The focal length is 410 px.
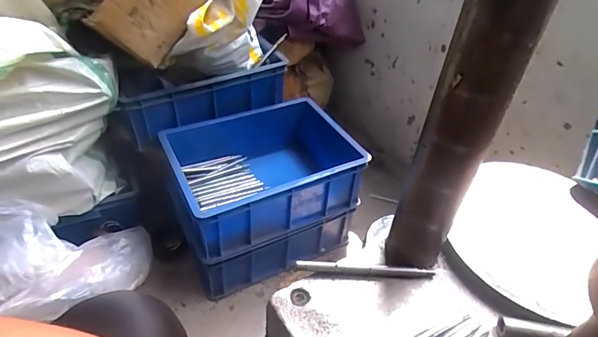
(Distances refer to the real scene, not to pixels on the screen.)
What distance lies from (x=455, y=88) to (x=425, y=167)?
9.6 cm

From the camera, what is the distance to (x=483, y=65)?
1.062 ft

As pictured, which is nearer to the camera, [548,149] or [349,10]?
[548,149]

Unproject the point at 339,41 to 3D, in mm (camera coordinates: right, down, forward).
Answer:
(131, -404, 1312)

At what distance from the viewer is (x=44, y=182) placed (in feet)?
2.731

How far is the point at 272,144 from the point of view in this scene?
43.41 inches

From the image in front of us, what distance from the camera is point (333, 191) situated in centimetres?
91.5

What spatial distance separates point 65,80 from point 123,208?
33.5 centimetres

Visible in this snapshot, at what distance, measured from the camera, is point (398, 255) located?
0.490 m

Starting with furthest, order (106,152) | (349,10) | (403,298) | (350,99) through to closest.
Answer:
(350,99) → (349,10) → (106,152) → (403,298)

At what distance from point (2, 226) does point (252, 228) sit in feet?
1.604

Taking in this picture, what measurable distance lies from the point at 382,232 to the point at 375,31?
0.861 metres

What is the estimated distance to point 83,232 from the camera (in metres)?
0.969

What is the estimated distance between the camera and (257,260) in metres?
0.932

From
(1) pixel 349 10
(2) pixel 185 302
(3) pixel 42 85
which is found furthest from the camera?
(1) pixel 349 10

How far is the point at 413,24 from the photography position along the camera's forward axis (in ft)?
3.653

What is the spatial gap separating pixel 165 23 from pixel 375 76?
2.311 feet

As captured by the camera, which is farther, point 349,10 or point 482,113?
point 349,10

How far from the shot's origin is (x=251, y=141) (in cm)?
106.9

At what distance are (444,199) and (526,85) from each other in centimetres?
64.3

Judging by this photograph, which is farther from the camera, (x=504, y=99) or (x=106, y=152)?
(x=106, y=152)

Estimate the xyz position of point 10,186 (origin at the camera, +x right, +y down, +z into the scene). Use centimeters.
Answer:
(-56.1, 3.5, 80.0)

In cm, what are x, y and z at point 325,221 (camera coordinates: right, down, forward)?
(6.3, 12.4, 96.7)
